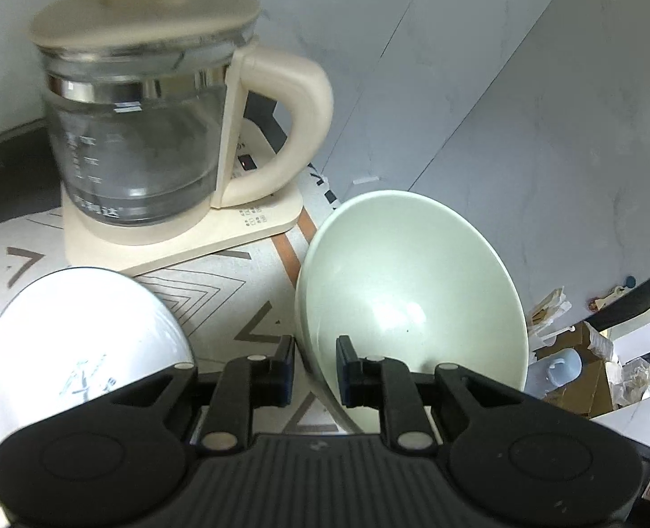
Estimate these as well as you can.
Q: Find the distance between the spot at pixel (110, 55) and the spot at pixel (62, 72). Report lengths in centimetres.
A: Somewhere around 3.7 centimetres.
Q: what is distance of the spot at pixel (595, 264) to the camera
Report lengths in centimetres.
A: 57.7 centimetres from the camera.
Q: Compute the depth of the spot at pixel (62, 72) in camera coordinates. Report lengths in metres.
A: Depth: 0.114 metres.
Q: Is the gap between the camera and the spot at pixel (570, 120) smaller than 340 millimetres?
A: nope
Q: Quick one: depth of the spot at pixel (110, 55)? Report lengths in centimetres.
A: Depth: 11.2 centimetres.
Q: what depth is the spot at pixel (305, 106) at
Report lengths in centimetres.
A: Around 18.5 centimetres.
